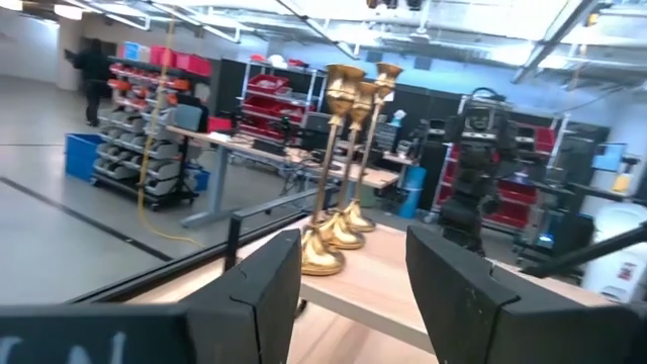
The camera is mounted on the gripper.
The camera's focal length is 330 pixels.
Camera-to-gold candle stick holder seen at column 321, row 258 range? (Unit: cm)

About 27.3cm from the camera.

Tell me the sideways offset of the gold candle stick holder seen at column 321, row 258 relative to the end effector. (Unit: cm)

Roughly 1.4cm to the left for the gold candle stick holder seen at column 321, row 258.

